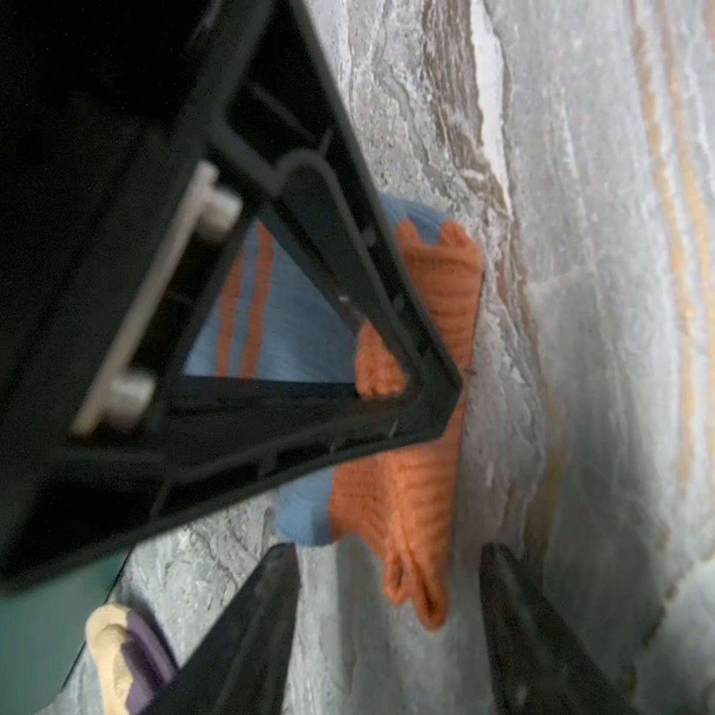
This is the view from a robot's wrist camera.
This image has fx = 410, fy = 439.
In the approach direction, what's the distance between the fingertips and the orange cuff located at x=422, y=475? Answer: Looking down the gripper's axis, the fingertips are behind the orange cuff located at x=422, y=475 by 10 millimeters.
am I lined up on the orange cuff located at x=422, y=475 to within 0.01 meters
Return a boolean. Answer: False
